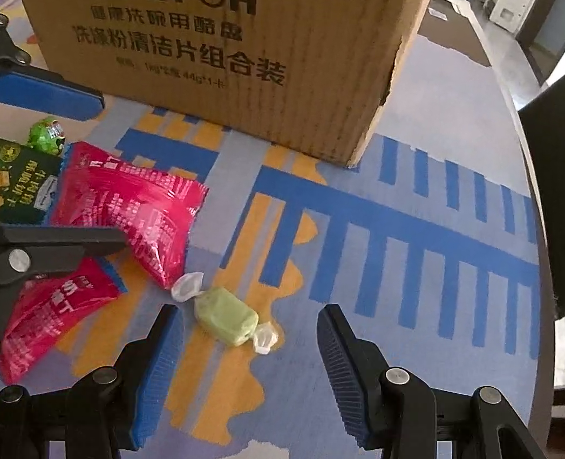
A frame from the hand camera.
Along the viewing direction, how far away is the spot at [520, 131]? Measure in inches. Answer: I'd say 9.2 in.
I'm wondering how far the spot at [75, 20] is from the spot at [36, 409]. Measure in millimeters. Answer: Roughly 192 mm in a straight line.
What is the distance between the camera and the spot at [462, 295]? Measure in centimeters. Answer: About 15.9 cm from the camera.
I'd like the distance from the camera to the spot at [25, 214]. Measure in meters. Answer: Close to 0.130 m.
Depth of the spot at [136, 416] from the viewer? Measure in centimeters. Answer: Roughly 6.3 cm from the viewpoint.
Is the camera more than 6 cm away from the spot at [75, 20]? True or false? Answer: True
